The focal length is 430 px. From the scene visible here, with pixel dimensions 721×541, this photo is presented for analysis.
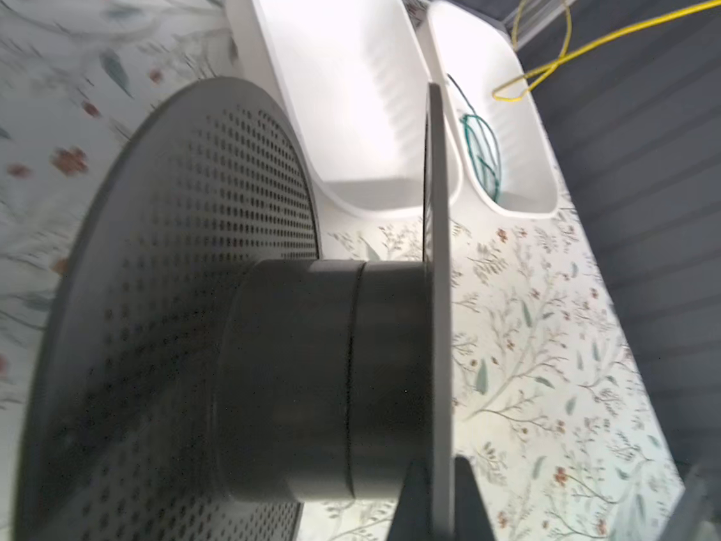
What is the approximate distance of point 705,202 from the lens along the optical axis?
0.523 meters

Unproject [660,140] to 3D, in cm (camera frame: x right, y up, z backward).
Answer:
(44.4, 18.0, -55.9)

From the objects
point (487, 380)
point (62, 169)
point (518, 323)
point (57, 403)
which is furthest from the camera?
point (518, 323)

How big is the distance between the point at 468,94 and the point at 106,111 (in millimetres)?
385

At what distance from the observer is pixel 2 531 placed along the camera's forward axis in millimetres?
230

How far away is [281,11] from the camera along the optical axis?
0.387 meters

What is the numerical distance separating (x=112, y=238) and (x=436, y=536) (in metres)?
0.070

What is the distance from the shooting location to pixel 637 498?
0.485 meters

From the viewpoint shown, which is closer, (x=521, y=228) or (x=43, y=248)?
(x=43, y=248)

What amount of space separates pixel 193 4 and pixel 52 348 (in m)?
0.353

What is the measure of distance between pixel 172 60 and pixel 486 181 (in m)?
0.327

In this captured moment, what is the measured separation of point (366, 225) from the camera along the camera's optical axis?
0.381m

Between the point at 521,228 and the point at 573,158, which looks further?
the point at 573,158

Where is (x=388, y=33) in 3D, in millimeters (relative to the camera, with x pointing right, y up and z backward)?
(30, 224, -419)

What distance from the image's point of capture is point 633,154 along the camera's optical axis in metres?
0.592

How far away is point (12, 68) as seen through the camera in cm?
27.6

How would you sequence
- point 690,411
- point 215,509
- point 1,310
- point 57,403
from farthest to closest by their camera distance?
point 690,411
point 1,310
point 215,509
point 57,403

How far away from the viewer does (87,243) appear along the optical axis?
0.078m

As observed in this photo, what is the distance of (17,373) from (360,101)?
306mm

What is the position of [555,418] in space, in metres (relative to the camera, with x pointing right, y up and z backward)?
(0.211, -0.148, -0.444)

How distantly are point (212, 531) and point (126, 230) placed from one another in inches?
2.77

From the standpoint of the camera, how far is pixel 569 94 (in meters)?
0.662

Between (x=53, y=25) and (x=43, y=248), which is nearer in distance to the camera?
(x=43, y=248)
